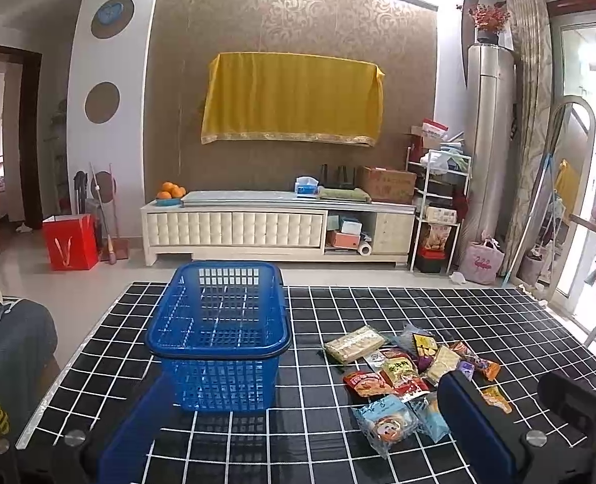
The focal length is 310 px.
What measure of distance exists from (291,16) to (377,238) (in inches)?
63.22

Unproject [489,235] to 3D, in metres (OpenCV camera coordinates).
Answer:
(1.311, -0.080, 1.856)

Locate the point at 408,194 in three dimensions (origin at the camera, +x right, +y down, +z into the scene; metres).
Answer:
(0.687, -0.312, 1.863)

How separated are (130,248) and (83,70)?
4.638ft

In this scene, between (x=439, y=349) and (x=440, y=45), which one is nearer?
(x=439, y=349)

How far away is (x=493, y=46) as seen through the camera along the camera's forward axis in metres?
1.493

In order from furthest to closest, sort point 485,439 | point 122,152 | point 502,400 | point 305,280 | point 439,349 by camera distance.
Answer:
1. point 122,152
2. point 305,280
3. point 439,349
4. point 502,400
5. point 485,439

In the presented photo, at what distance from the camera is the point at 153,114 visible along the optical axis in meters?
1.818

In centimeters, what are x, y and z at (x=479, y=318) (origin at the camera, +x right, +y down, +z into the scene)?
(42.0, 16.5, 61.5)

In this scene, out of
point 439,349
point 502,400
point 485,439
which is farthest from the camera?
point 439,349

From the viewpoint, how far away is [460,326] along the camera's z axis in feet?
1.913

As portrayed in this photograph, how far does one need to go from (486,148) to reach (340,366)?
6.214 feet

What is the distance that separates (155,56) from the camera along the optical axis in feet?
5.509

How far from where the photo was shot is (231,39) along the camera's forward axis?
1708 millimetres

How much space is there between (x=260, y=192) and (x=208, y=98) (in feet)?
2.279

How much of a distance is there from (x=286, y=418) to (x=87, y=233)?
73.01 inches

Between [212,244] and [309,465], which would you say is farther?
[212,244]

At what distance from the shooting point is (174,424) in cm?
32.5

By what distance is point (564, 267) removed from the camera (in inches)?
56.76

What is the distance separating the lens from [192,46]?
169.3 cm

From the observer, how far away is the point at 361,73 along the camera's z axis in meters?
1.782

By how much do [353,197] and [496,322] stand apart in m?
1.289

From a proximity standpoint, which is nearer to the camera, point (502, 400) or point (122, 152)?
point (502, 400)
